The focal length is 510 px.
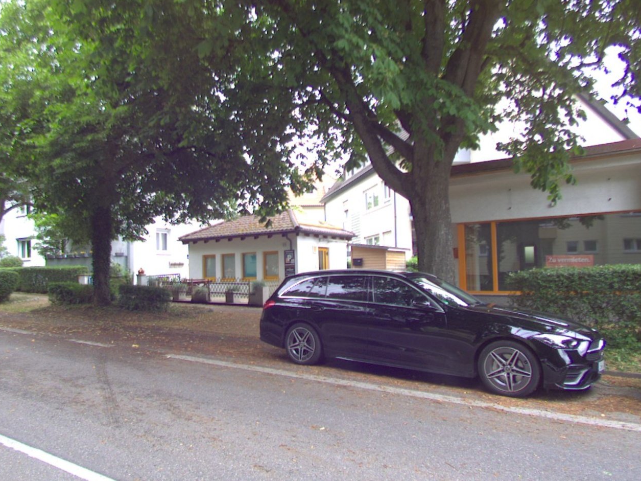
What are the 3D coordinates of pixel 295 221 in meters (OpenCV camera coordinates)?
(-1.05, -0.74, 20.74)

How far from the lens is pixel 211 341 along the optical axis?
34.0ft

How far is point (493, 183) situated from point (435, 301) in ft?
27.3

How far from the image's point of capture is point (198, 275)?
75.3ft

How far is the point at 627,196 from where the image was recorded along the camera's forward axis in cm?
1304

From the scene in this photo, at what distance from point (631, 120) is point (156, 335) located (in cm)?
958

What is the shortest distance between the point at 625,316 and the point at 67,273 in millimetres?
22483

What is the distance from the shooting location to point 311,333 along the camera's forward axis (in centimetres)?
759

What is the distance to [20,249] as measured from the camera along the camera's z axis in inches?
1236

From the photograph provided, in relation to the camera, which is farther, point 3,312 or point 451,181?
point 3,312

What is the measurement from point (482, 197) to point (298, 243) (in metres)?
7.93

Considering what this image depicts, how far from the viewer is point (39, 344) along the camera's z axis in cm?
924

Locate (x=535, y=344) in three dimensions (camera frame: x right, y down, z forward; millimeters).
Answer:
(2406, 1158, 6173)

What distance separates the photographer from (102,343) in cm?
966

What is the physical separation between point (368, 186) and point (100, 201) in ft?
64.4

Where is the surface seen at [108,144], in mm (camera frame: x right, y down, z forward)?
(-4855, -2142, 11177)

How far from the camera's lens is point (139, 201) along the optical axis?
15.9 metres

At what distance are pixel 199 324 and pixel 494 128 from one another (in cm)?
870

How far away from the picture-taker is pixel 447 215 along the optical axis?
973cm

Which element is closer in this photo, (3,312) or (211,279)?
(3,312)

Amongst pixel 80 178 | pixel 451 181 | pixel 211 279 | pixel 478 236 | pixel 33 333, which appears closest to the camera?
pixel 451 181

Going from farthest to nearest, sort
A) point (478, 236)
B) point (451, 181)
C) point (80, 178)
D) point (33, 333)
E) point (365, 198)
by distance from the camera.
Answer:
1. point (365, 198)
2. point (478, 236)
3. point (80, 178)
4. point (33, 333)
5. point (451, 181)

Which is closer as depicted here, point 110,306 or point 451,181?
point 451,181
